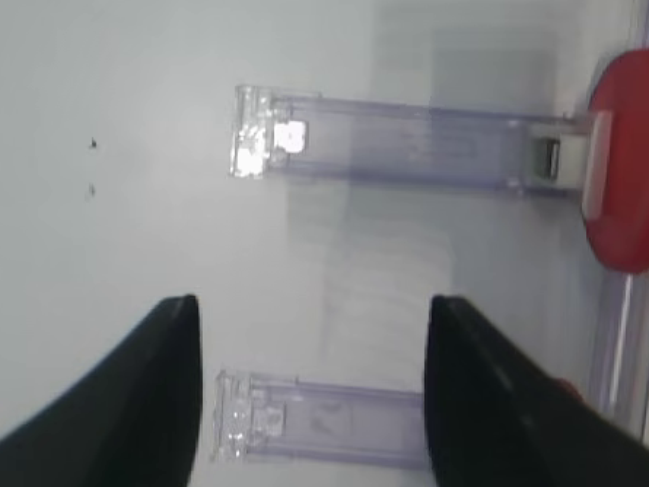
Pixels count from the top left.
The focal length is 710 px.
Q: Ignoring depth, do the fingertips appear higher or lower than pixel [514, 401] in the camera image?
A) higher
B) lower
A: A
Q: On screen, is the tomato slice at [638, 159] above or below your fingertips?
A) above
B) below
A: A
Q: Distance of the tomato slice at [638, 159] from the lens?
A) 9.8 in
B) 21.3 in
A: A
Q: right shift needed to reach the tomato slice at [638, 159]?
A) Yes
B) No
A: A
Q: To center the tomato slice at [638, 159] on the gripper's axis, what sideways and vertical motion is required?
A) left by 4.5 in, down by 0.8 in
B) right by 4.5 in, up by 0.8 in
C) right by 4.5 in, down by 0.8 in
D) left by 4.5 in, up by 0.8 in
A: C
